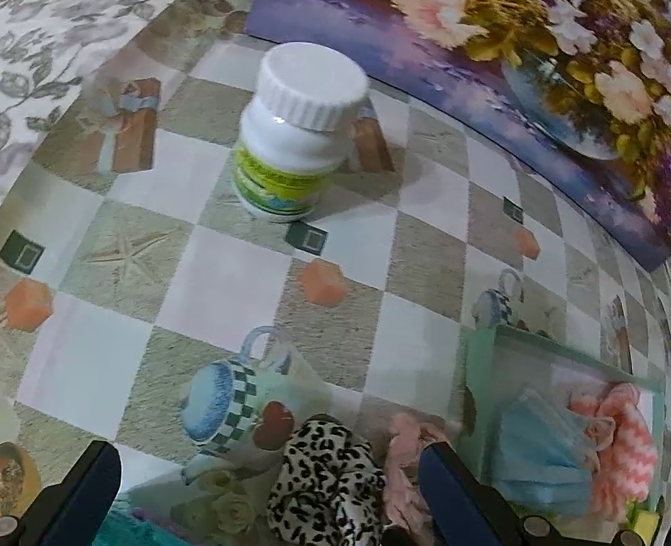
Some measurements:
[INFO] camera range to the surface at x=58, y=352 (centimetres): 16
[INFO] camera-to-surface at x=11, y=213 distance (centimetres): 17
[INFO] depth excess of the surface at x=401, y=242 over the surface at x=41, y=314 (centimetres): 10
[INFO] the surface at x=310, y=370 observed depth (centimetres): 21
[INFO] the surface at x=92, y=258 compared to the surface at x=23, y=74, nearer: surface at x=92, y=258
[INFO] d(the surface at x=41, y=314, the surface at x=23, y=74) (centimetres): 24
